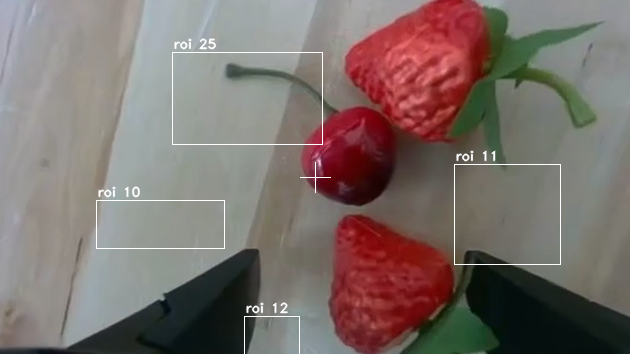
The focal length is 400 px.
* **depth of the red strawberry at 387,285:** 9.4 centimeters
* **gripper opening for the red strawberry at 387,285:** 2.6 centimeters
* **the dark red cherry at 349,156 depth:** 9.8 centimeters
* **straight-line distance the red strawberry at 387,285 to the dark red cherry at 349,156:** 3.2 centimeters
